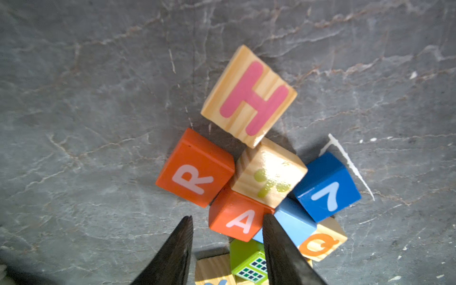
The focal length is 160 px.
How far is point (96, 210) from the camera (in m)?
0.105
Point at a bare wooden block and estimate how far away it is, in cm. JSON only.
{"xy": [212, 270], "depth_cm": 12.2}
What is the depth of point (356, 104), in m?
0.084
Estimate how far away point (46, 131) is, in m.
0.082
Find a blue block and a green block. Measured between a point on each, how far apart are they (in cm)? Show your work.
Blue block: at (325, 192), depth ≈ 8.9 cm
Green block: at (247, 257), depth ≈ 10.5 cm
Gap across the image ≈ 6.1 cm
Depth gap = 10.5 - 8.9 = 1.6 cm
Distance = √(gap across the image² + depth gap²) = √(6.1² + 1.6²) = 6.3 cm
